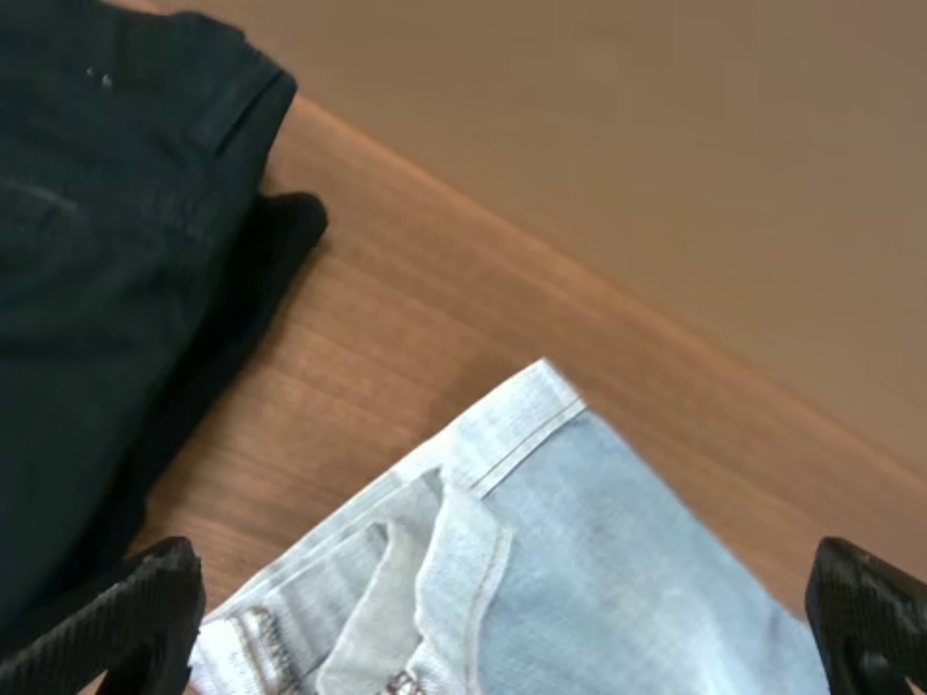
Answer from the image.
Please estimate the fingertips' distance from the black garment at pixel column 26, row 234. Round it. 19cm
